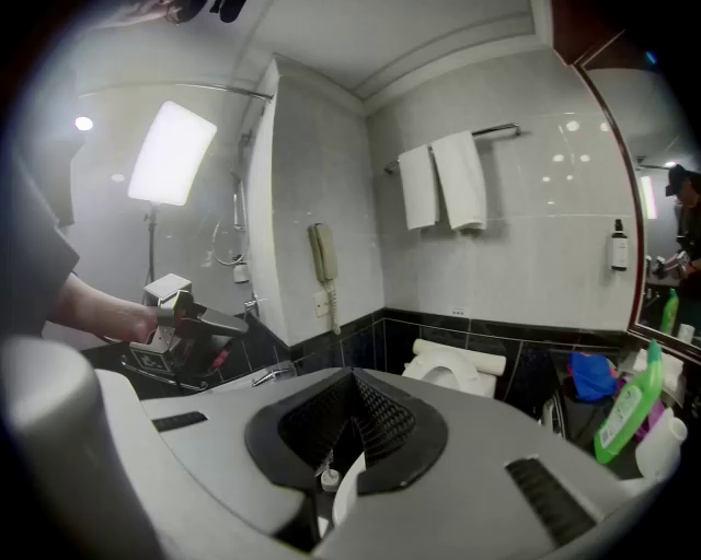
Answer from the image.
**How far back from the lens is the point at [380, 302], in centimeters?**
93.1

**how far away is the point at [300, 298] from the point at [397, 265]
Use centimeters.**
52.2

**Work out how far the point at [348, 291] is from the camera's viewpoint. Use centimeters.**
75.3

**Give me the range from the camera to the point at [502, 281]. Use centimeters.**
51.1

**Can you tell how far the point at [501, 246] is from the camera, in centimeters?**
49.7

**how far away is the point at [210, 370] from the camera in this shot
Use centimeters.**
19.8

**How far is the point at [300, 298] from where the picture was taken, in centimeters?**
58.6

